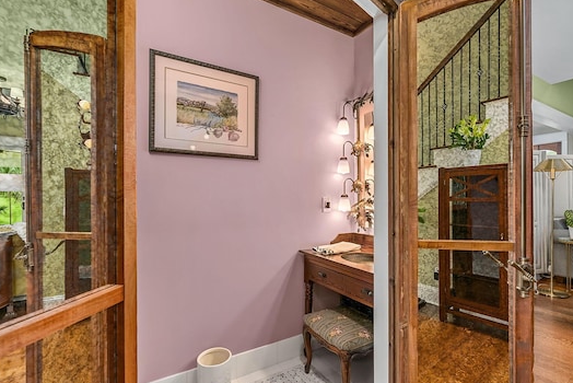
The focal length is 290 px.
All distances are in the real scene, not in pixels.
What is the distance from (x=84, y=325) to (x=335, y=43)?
104 inches

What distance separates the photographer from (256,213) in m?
2.15

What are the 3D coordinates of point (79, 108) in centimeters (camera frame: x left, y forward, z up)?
(50, 72, 20)

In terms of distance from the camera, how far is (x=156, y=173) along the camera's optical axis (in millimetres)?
1805

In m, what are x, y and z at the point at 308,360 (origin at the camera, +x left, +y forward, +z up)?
(-0.17, 2.06, -1.22)

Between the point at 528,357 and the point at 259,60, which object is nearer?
the point at 528,357

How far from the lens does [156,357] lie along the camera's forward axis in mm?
1773

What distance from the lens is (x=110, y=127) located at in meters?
0.72

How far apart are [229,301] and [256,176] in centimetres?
90

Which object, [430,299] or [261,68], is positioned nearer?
[430,299]

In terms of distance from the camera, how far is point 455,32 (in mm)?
1265

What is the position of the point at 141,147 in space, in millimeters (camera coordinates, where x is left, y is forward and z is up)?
(856, 1761, 262)

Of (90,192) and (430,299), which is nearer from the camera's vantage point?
(90,192)

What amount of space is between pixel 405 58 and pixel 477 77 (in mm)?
348

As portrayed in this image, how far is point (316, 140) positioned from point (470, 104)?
4.32 feet

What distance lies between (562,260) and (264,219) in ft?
14.6

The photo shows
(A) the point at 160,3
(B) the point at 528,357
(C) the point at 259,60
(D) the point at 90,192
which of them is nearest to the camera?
(D) the point at 90,192

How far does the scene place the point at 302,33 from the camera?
2388 millimetres

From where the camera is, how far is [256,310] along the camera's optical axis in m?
2.13

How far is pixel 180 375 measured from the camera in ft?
6.01

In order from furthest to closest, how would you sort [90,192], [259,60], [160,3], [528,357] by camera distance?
[259,60] → [160,3] → [528,357] → [90,192]

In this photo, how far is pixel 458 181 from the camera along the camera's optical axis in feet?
4.19

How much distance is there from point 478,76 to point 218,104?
60.2 inches
